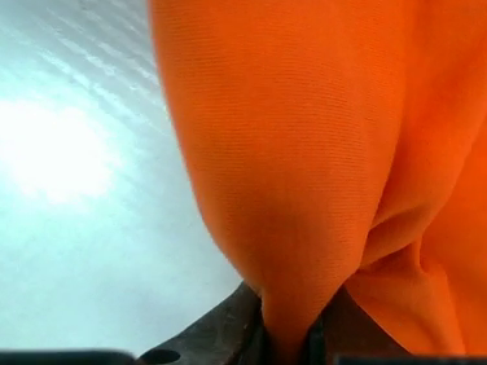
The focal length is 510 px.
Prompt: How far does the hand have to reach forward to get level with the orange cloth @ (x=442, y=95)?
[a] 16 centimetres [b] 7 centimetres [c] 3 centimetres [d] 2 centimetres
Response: [c] 3 centimetres

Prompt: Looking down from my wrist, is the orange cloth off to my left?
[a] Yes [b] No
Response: [b] No

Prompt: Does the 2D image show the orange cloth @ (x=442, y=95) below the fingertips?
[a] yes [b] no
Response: [b] no

